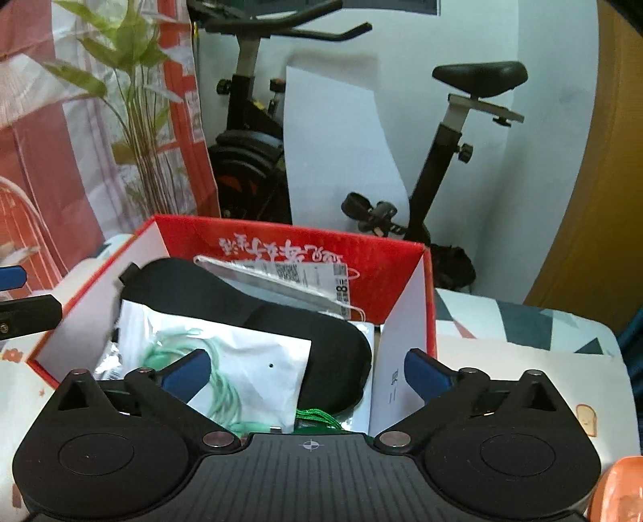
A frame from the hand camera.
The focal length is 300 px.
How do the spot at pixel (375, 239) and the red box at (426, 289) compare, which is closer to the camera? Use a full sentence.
From the camera's viewpoint, the closer of the spot at pixel (375, 239) and the red box at (426, 289) is the red box at (426, 289).
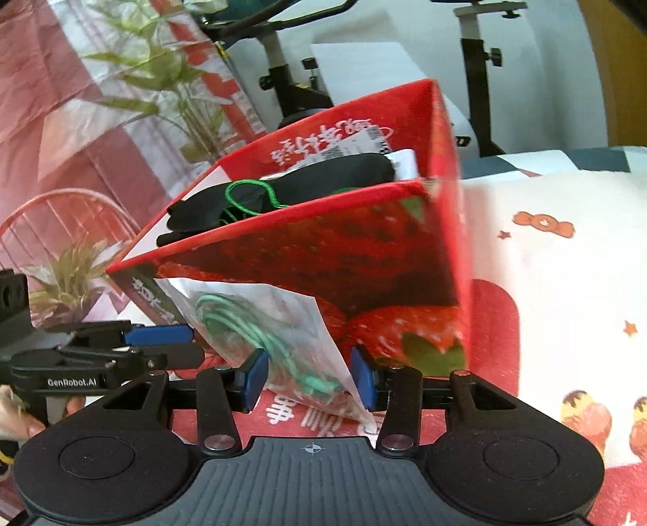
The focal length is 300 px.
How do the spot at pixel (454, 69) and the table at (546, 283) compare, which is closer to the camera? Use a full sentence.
From the camera's viewpoint, the closer of the spot at pixel (454, 69) and the table at (546, 283) is the table at (546, 283).
